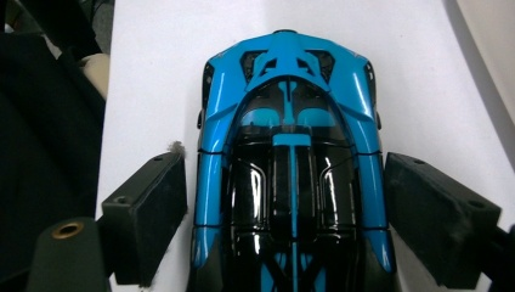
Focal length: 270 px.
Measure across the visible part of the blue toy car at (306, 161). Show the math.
True size ≈ 5.9 cm
Edges: (198, 160), (382, 162)
Size in the image = √((382 − 198)² + (162 − 160)²) = 184 px
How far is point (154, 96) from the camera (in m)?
0.129
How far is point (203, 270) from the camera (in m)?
0.066
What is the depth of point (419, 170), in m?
0.073
